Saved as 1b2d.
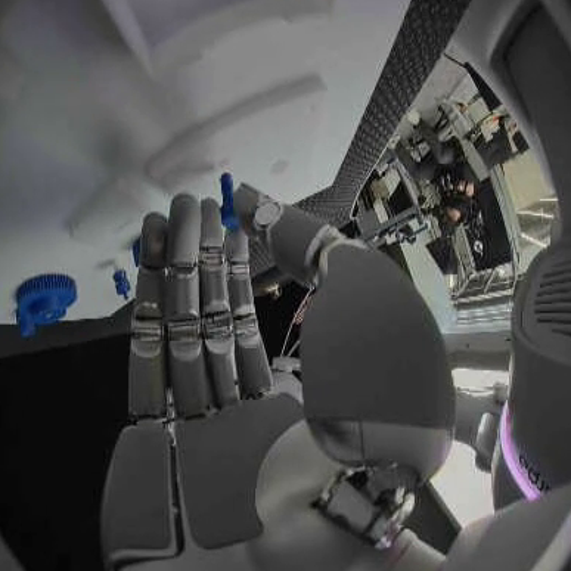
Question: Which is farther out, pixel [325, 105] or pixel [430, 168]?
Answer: Pixel [430, 168].

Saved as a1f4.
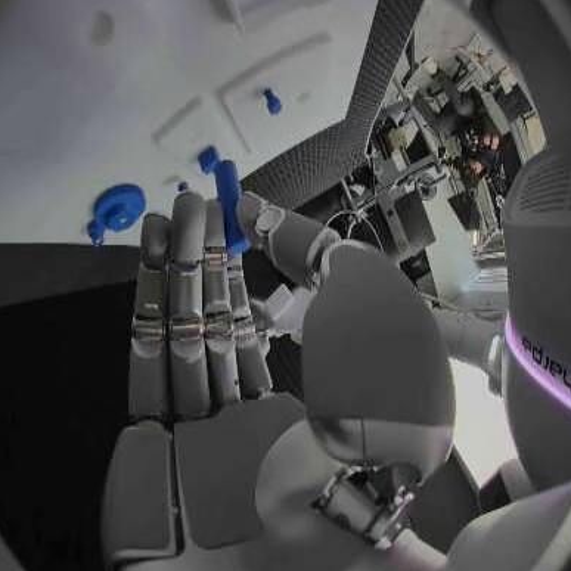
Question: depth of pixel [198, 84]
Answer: Around 116mm.

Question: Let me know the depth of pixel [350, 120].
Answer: Around 295mm.

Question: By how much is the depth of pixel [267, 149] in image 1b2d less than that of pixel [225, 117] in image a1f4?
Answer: 35mm.

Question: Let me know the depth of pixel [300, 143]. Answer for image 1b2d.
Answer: Around 141mm.

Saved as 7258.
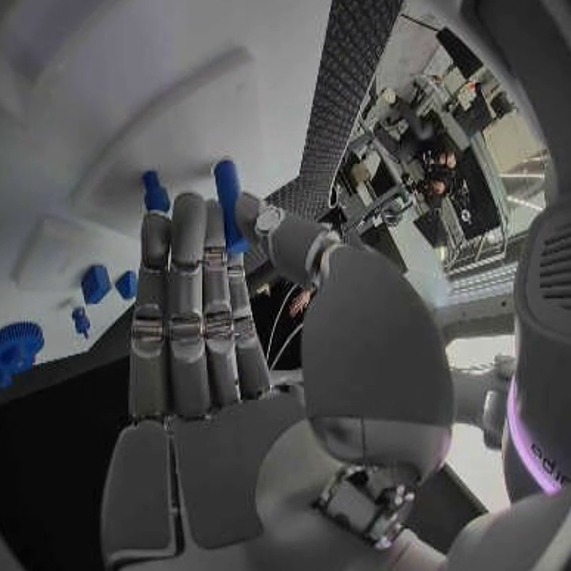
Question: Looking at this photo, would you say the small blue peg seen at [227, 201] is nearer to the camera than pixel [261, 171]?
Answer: Yes.

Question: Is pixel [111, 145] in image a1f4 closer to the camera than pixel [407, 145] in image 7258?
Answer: Yes.

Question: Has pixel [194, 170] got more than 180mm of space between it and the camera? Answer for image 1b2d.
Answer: No.

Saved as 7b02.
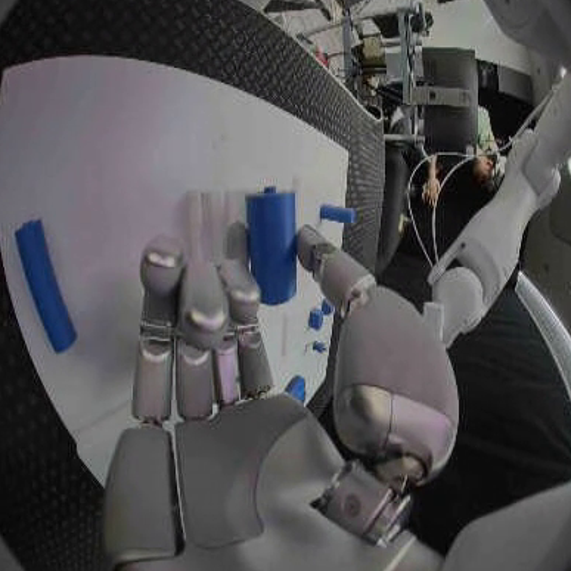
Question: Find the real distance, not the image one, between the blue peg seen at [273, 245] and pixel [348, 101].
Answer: Around 306mm.

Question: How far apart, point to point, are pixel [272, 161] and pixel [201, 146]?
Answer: Around 72mm.

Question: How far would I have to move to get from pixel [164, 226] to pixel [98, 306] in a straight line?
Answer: Around 56mm.

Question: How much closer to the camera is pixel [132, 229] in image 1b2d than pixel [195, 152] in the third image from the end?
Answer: 62mm.

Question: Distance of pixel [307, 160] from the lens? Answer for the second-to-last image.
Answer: Around 220mm.

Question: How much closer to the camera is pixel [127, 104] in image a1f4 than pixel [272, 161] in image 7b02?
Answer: 76mm.

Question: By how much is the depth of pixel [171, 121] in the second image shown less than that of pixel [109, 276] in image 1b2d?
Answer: 23mm.

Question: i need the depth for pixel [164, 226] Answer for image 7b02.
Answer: Around 106mm.

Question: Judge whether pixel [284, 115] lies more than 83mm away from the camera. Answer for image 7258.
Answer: Yes.

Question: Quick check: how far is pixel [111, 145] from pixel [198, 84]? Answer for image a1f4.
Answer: Around 83mm.

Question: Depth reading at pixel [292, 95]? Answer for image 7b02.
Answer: Around 173mm.

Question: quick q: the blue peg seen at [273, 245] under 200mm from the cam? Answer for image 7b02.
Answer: Yes.

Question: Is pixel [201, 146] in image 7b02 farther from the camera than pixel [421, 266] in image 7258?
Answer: No.

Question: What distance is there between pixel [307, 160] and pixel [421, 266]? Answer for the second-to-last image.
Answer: Around 3930mm.

